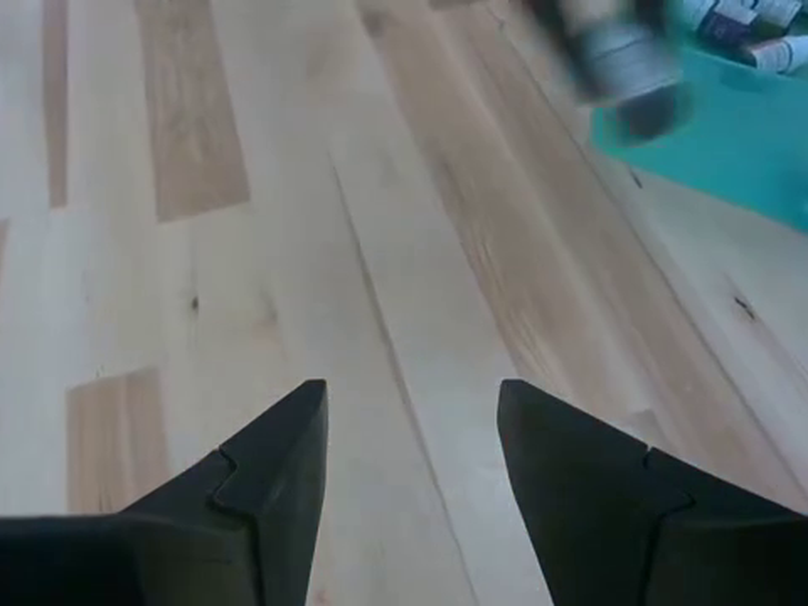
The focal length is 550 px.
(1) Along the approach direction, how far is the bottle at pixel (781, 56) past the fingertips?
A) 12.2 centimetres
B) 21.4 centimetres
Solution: B)
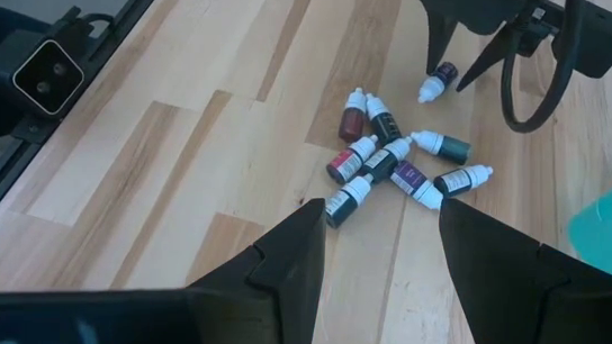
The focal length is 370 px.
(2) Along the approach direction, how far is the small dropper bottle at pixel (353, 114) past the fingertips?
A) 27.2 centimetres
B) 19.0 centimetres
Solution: B)
